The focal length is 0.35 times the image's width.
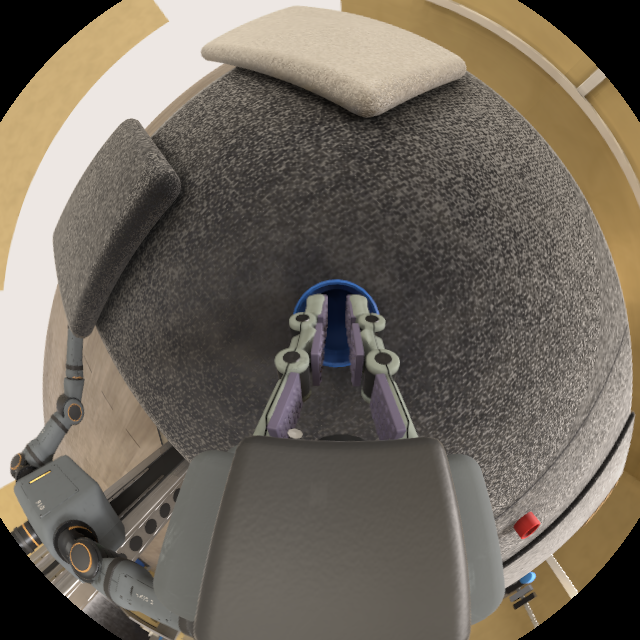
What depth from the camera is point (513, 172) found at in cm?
17.4

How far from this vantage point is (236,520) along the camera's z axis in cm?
1.8

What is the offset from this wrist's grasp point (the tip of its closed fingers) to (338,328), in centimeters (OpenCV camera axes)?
(0.6, 0.5, 6.5)

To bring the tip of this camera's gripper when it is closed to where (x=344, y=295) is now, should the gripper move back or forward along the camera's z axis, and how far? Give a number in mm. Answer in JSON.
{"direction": "forward", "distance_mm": 63}

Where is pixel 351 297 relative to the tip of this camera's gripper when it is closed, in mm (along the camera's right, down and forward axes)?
(10, -17, 3)

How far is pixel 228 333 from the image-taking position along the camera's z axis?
0.713 ft

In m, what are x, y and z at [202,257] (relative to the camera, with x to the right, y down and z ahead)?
(-0.126, -0.067, 0.215)

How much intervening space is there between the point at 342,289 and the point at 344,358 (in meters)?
0.065

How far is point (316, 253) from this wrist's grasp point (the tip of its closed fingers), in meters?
0.092

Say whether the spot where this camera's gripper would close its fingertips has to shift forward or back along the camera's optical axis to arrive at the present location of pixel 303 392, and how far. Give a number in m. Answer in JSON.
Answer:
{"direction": "back", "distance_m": 0.040}

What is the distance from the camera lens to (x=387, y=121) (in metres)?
0.187

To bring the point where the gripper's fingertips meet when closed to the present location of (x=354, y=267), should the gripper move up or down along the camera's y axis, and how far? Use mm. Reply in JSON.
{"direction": "up", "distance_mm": 50}

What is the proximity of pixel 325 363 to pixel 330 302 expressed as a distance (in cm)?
6.5

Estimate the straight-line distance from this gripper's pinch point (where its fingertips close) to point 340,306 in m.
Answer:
0.066

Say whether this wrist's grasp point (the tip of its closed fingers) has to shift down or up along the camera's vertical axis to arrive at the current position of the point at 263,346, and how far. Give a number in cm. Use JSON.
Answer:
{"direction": "down", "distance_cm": 2.4}

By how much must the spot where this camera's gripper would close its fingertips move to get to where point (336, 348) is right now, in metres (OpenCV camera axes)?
(0.005, 0.024, 0.066)

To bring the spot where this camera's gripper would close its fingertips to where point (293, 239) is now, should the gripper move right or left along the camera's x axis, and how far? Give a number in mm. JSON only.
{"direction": "left", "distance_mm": 36}

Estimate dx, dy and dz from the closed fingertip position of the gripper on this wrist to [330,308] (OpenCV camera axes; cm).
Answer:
(-0.1, -1.3, 6.4)

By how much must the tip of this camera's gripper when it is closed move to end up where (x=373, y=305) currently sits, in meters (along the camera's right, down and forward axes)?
(0.027, -0.012, 0.014)

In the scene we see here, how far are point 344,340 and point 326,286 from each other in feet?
0.202
